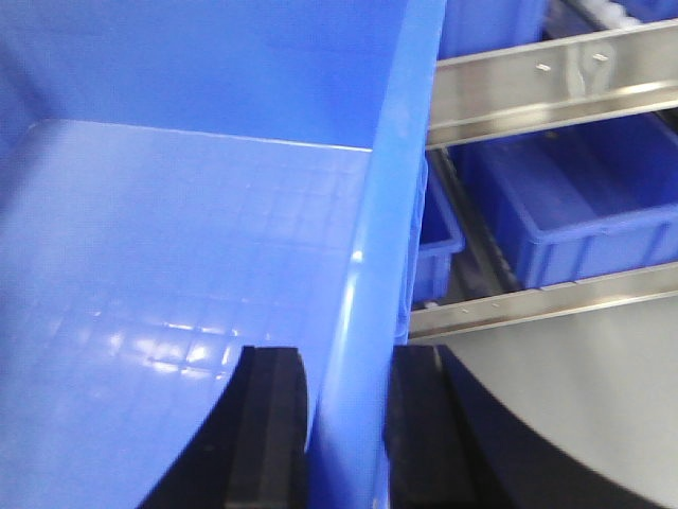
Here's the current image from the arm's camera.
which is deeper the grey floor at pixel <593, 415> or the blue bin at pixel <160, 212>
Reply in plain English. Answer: The grey floor, by depth.
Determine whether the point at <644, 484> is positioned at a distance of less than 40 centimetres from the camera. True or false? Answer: False
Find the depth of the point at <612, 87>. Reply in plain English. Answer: Roughly 56.0 centimetres.
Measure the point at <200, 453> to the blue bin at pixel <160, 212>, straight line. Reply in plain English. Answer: It comes to 29.0 centimetres.
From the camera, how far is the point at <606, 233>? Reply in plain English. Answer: I'd estimate 87.2 centimetres.
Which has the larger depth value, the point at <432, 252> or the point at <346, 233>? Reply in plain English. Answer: The point at <432, 252>, it's more distant.
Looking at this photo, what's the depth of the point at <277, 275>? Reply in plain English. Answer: Approximately 32.3 centimetres.
